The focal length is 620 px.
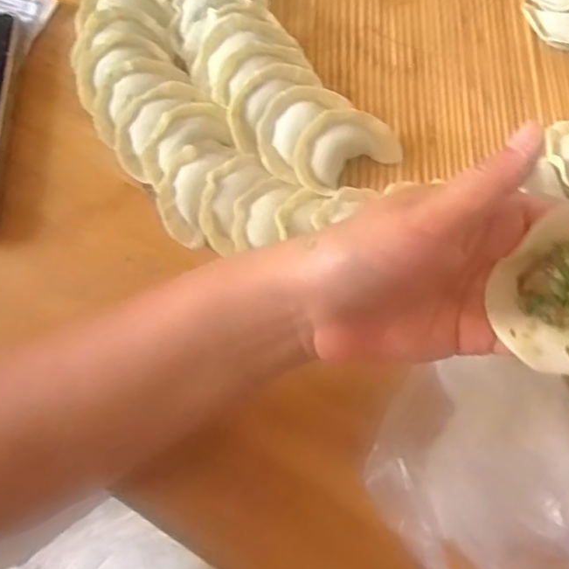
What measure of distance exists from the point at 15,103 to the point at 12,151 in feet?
0.120

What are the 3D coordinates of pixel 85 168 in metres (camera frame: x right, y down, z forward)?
(-0.126, -0.075, 0.406)

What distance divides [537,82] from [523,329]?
21.1 centimetres

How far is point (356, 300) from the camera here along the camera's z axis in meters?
0.234

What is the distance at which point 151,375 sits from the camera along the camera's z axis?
0.268m

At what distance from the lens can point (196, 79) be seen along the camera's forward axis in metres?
0.394

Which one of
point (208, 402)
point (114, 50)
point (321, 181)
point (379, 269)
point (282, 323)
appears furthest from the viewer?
point (114, 50)

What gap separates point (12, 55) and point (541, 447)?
406 millimetres

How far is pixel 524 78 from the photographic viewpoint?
374mm

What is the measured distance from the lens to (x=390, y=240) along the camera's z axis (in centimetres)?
21.9

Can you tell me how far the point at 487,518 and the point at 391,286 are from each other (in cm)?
15.0

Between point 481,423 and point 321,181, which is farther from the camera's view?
point 321,181

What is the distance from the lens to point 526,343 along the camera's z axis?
23.6 cm

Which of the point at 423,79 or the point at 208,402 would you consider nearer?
the point at 208,402

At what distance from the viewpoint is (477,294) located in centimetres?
24.7

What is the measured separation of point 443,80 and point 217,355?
0.782ft

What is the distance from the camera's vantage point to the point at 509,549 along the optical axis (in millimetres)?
303

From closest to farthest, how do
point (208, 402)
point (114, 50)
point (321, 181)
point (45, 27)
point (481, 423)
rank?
point (208, 402) → point (481, 423) → point (321, 181) → point (114, 50) → point (45, 27)

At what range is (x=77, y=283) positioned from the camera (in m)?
0.409

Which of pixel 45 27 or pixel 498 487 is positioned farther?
pixel 45 27

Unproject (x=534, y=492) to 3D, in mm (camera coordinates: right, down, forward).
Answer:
(122, 100, 305)

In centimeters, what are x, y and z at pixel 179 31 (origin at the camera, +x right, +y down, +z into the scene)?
(-6.9, -16.7, 40.2)

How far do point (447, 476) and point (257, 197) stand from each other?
180 millimetres
